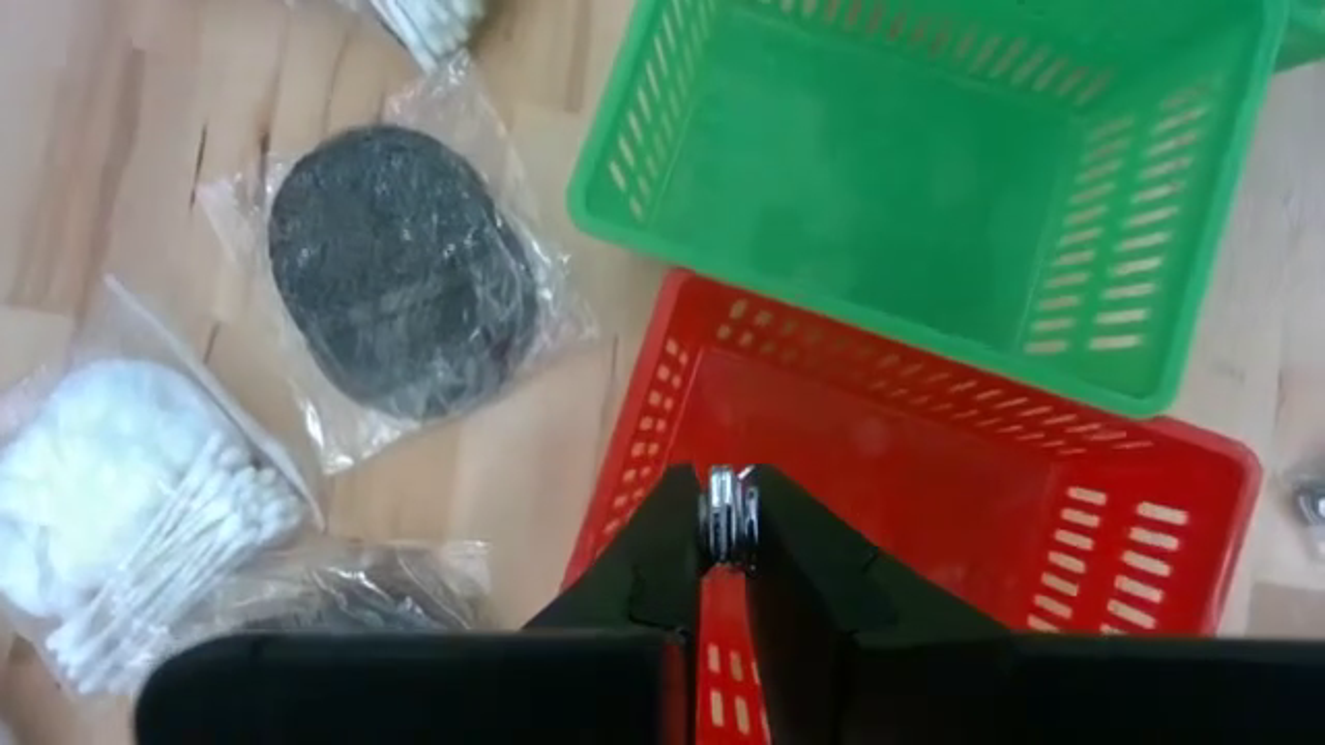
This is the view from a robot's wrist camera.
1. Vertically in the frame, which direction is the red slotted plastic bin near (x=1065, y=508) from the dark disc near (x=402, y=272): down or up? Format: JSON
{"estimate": "down"}
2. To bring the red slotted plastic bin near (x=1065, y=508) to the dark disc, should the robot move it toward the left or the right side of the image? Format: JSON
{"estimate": "left"}
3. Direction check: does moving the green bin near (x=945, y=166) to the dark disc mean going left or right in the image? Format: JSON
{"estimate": "left"}
